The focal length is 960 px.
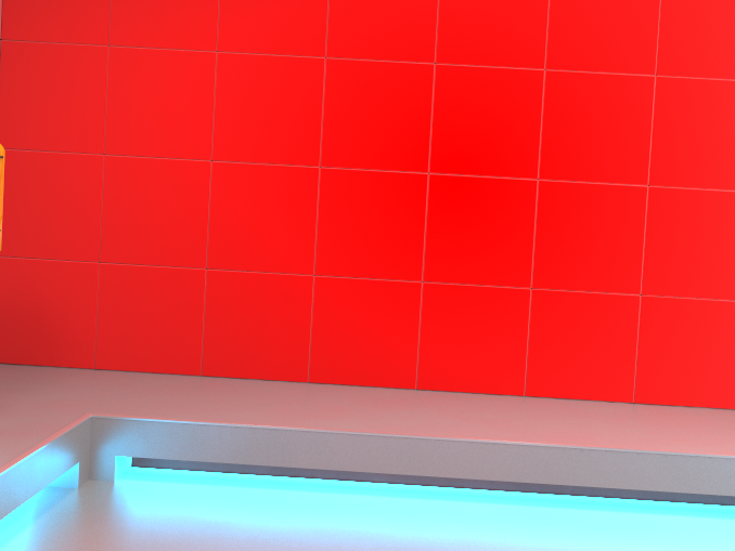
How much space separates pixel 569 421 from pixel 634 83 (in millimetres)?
1537

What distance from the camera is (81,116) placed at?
14.7 ft

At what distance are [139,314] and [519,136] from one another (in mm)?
1936

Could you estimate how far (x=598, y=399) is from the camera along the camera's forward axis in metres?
4.39

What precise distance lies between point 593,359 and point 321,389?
1.25 m

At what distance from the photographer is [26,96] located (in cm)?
450

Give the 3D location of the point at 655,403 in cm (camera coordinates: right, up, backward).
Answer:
(132, -59, -437)

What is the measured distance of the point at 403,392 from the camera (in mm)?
4403

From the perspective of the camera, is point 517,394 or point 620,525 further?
point 517,394

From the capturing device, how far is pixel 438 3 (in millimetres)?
4288

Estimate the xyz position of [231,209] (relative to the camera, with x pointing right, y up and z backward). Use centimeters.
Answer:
(-62, 31, -446)

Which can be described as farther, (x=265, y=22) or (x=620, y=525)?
(x=265, y=22)

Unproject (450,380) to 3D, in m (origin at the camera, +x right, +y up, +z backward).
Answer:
(0.38, -0.48, -4.45)

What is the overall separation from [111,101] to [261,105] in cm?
70

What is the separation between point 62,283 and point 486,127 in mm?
2088

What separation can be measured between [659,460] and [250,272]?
6.54ft

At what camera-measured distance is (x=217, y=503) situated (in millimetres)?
3593

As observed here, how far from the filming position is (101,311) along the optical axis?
456 cm

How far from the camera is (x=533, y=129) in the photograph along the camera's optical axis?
14.1 ft

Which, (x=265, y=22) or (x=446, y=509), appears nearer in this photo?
(x=446, y=509)

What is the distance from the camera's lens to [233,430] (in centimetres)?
373
